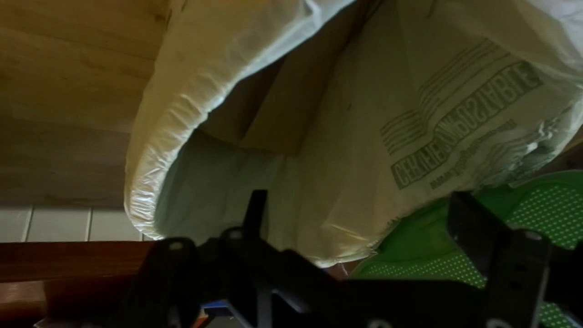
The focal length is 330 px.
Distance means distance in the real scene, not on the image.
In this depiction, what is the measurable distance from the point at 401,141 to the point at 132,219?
0.618 feet

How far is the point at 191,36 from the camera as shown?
0.13 m

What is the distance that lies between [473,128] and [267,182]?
16.5cm

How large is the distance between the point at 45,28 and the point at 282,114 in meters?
0.22

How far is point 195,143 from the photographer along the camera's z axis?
275 millimetres

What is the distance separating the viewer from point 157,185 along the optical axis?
0.587 ft

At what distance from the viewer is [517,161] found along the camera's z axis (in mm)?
215

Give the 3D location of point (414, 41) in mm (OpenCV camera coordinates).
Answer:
(90, -93, 251)

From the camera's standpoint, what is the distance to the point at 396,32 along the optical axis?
0.26 metres

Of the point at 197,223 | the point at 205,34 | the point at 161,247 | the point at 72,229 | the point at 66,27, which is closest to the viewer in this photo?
the point at 161,247

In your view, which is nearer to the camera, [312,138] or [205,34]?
[205,34]

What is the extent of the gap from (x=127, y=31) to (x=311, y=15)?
0.27 metres

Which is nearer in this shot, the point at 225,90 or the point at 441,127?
the point at 225,90

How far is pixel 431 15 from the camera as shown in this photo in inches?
9.55

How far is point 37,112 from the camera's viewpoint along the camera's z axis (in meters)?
0.37

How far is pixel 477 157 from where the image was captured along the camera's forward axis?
22.0 centimetres

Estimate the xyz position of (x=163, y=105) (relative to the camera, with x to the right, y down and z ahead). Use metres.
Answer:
(-0.056, -0.026, 0.144)

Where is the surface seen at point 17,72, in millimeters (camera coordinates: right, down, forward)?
(-268, -90, 325)

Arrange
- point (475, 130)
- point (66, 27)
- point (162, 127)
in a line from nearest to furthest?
point (162, 127), point (475, 130), point (66, 27)

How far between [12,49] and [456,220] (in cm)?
38.8

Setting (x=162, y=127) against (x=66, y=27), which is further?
(x=66, y=27)

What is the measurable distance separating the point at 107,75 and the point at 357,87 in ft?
0.86

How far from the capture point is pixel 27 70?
12.81 inches
